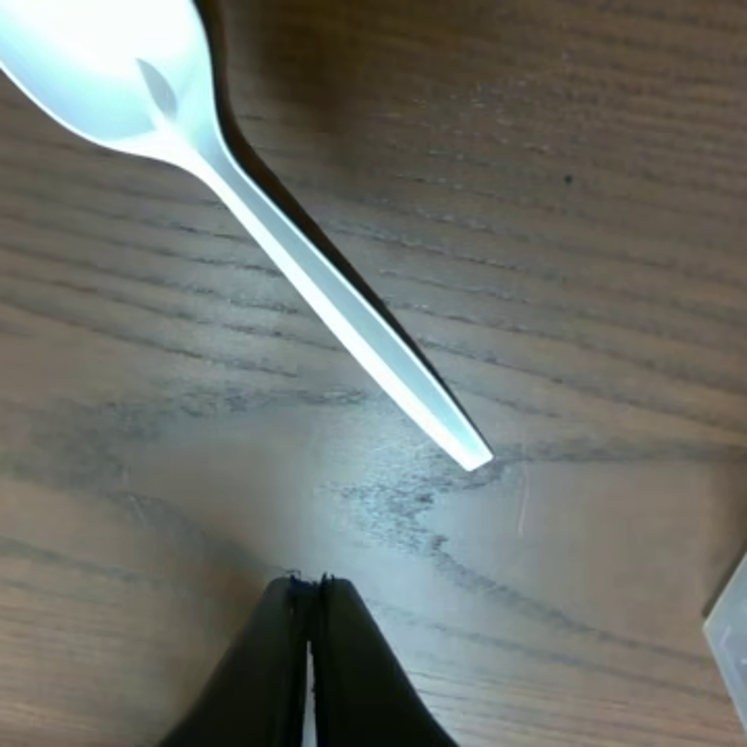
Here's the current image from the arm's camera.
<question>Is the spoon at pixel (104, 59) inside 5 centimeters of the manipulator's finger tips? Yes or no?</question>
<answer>no</answer>
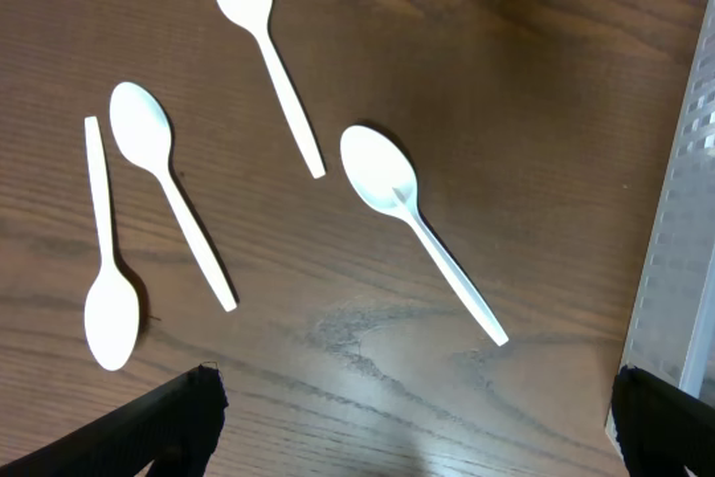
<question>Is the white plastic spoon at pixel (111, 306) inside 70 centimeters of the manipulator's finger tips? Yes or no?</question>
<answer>yes</answer>
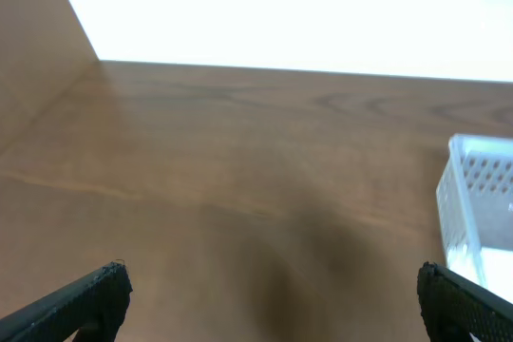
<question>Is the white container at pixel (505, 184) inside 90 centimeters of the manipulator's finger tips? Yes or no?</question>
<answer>yes</answer>
